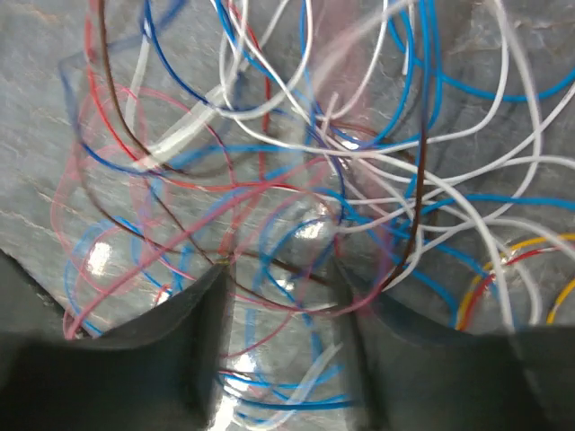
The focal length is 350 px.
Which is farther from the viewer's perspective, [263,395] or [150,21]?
[150,21]

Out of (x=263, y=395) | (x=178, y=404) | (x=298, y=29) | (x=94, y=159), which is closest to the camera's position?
(x=178, y=404)

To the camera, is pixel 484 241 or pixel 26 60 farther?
pixel 26 60

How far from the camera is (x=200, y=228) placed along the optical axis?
7.48 inches

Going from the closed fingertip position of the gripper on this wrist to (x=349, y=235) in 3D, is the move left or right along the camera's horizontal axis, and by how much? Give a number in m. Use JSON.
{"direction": "right", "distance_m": 0.029}

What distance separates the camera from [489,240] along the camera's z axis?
0.424 feet

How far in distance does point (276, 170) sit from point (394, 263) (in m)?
0.07

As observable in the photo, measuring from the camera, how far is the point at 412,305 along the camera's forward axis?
0.14m

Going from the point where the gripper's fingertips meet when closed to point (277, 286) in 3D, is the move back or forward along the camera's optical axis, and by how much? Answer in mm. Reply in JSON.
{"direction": "forward", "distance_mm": 22}

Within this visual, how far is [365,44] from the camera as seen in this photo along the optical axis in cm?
14.6

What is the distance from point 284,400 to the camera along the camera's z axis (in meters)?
0.17

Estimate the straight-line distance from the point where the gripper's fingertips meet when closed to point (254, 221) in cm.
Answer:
3.3

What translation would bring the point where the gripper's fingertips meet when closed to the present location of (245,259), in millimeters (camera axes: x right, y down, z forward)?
(-18, 1, 29)

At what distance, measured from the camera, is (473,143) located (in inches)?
5.11

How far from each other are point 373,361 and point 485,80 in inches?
4.34

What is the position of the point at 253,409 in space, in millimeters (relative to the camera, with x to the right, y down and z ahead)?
(-17, 101, 182)

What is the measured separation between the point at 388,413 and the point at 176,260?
156 mm

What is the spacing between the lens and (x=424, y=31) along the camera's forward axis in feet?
0.45

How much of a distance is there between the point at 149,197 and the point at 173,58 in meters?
0.08

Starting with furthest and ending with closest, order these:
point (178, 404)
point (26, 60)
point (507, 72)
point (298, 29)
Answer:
point (26, 60) → point (298, 29) → point (507, 72) → point (178, 404)

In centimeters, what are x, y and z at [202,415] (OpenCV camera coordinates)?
(-2.2, 5.2, 9.1)

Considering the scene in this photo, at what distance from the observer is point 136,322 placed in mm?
83

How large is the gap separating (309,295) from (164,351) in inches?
4.17

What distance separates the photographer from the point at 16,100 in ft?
0.87

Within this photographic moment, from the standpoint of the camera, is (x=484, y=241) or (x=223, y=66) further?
(x=223, y=66)

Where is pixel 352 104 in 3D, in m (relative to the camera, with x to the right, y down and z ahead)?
(0.028, -0.048, 0.149)

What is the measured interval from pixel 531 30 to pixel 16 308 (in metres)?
0.37
